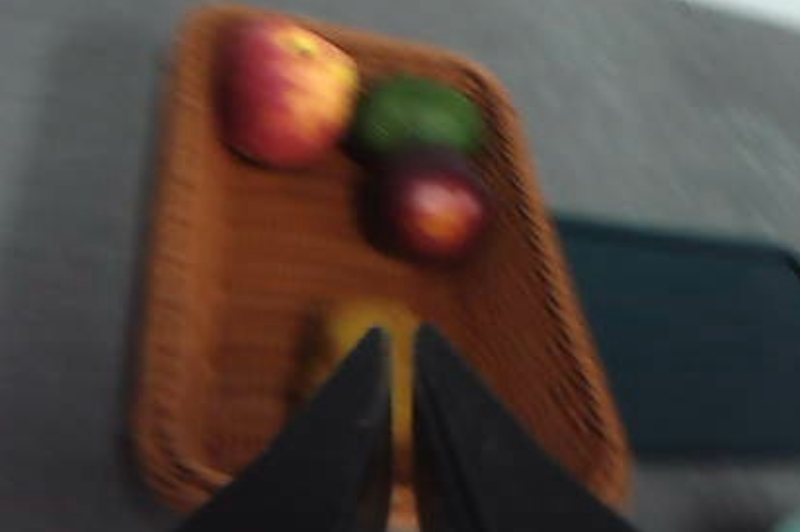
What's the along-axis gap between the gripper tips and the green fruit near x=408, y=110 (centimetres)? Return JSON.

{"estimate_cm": 35.5}

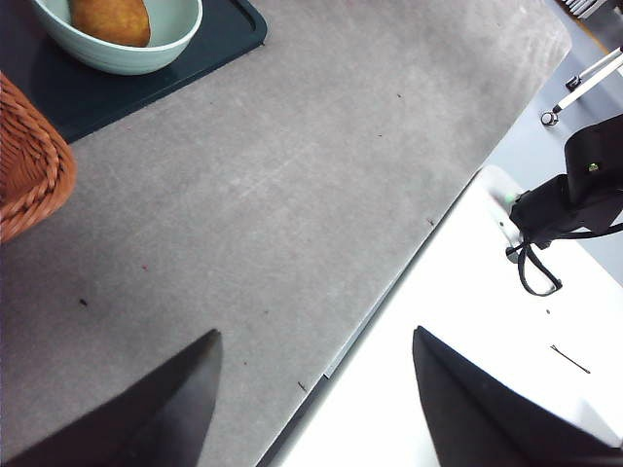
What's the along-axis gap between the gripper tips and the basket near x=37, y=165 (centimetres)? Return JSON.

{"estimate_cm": 14.1}

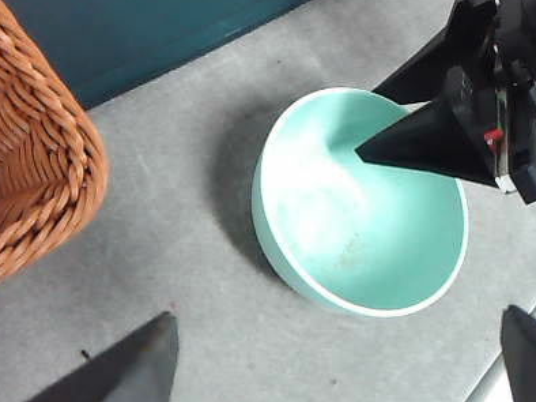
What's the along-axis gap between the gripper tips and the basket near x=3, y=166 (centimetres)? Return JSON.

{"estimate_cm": 13.7}

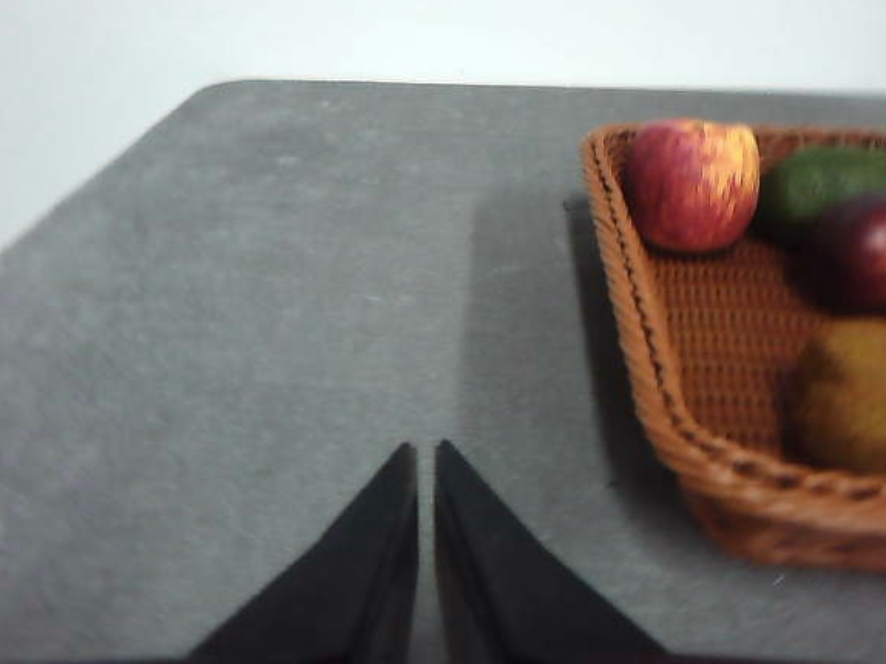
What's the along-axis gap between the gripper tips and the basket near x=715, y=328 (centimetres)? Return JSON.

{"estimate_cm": 20.8}

